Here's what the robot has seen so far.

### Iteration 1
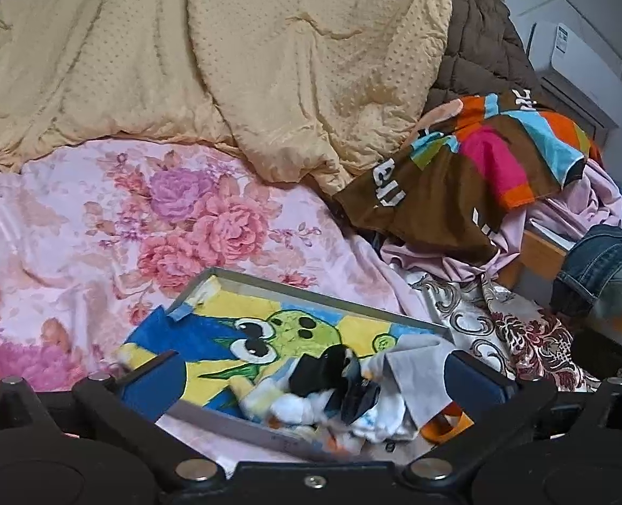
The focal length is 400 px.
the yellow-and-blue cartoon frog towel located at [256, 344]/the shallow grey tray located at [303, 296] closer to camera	the yellow-and-blue cartoon frog towel
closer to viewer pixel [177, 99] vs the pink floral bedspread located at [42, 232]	the pink floral bedspread located at [42, 232]
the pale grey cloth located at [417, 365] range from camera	13 in
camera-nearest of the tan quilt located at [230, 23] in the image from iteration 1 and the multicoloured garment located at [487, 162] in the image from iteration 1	the multicoloured garment

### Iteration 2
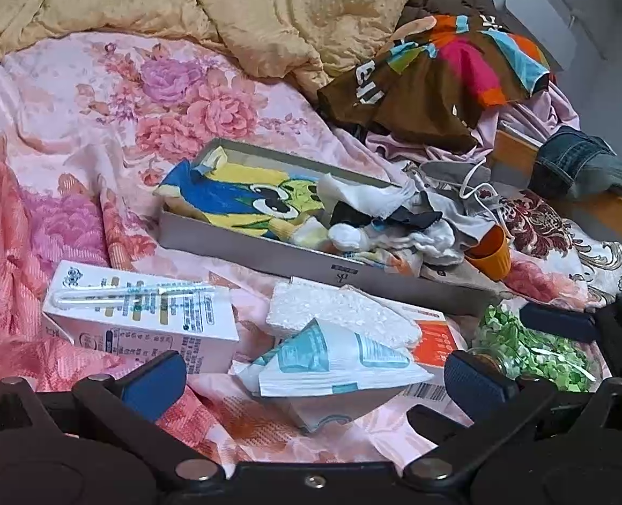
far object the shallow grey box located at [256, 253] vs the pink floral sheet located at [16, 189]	the shallow grey box
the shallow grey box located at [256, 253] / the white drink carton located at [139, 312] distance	6 in
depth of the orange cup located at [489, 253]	13 in

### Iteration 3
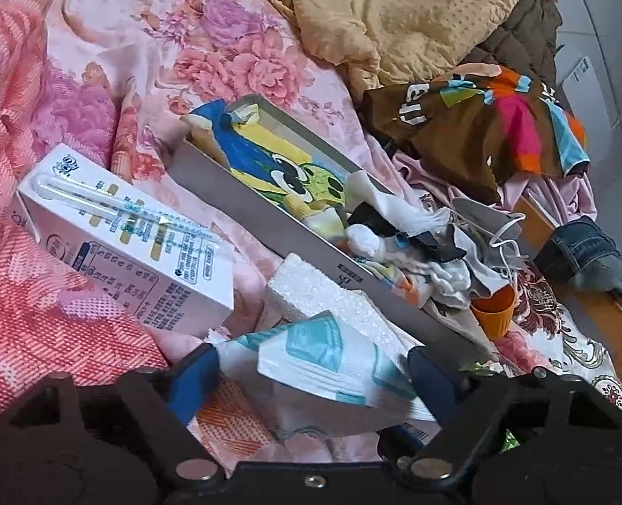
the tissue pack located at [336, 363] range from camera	5 in
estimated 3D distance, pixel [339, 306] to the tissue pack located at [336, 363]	3 in
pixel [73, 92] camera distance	9 in
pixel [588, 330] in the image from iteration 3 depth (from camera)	21 in
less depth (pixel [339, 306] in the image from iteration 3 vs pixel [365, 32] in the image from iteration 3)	pixel [339, 306] in the image from iteration 3

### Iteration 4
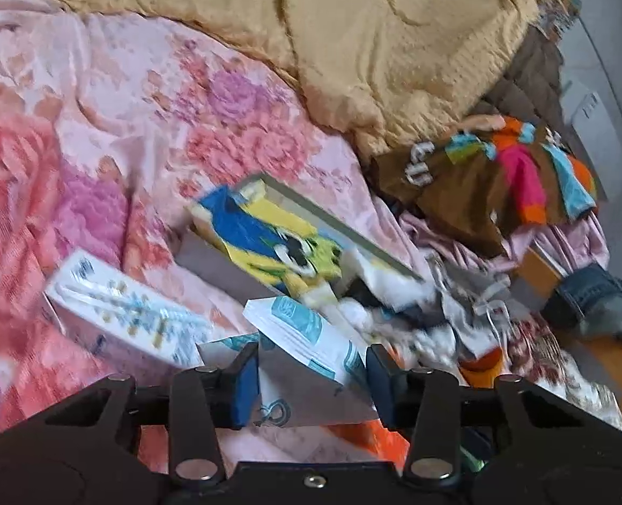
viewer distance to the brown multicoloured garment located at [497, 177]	27 in
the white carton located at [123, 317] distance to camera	8 in
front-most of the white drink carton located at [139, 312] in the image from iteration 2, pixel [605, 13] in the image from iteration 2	the white drink carton located at [139, 312] in the image from iteration 2
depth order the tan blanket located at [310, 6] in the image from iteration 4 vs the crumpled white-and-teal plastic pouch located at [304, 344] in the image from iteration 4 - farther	the tan blanket
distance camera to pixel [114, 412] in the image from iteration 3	3 in
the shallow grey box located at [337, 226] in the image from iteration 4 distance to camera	22 in
